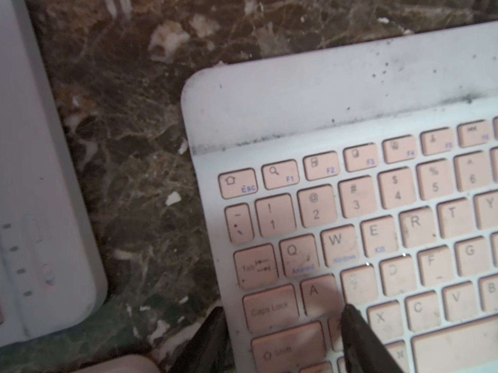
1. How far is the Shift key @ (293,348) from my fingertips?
About 1.0 cm.
